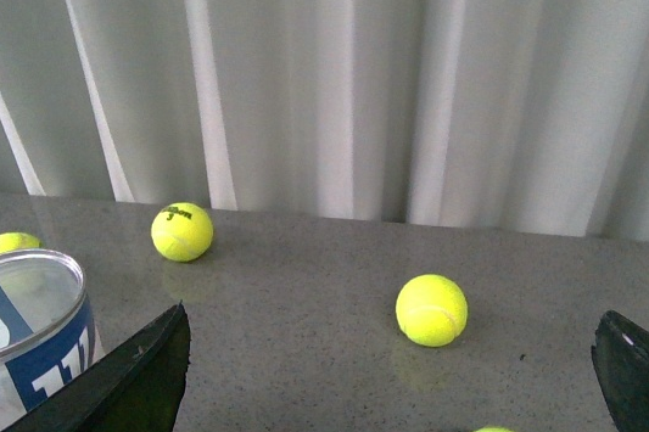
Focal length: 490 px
(1) How far from the camera would you say the can at (9,298) is?
1. 21 centimeters 2. 37 centimeters 3. 111 centimeters 4. 64 centimeters
Solution: 1
(2) Gripper needs to go left or right to reach the can at (9,298)?
1. left 2. right
Solution: 1
